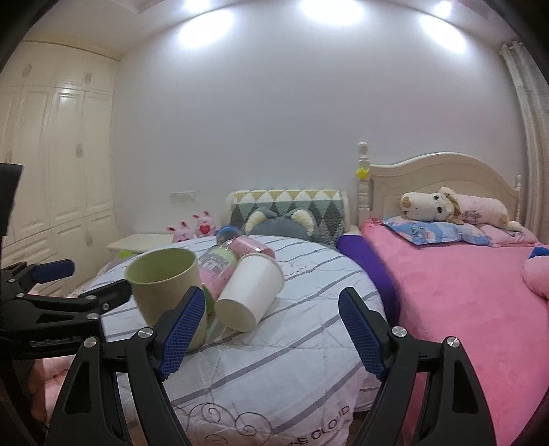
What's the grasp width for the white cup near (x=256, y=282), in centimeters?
roughly 5.5 centimeters
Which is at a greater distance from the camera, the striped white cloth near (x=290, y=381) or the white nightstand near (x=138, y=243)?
That's the white nightstand.
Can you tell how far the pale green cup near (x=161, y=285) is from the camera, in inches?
I'd estimate 6.2 inches.
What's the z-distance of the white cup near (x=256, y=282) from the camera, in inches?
Its depth is about 9.5 inches.
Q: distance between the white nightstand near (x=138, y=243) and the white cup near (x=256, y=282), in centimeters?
154.0 centimeters
